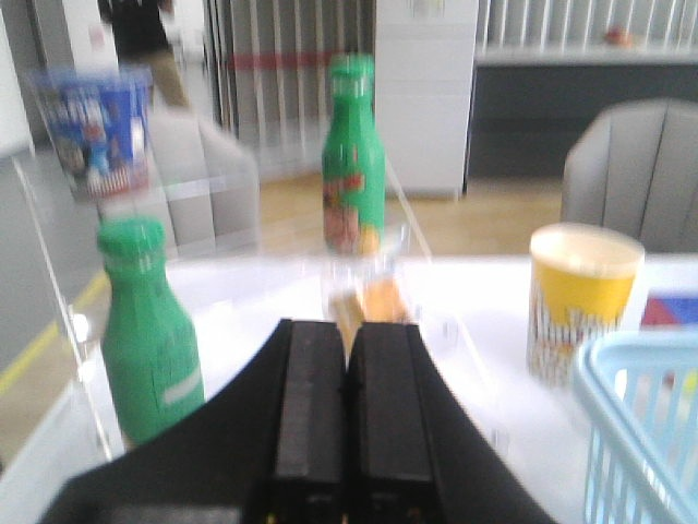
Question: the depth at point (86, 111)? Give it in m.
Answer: 0.43

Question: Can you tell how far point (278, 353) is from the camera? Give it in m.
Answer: 0.10

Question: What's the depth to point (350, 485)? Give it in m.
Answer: 0.08

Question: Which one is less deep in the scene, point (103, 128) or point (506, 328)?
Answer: point (103, 128)

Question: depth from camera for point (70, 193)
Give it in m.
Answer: 0.46

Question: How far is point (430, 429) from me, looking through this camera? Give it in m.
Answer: 0.08

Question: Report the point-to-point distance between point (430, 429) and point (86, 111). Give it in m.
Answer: 0.43

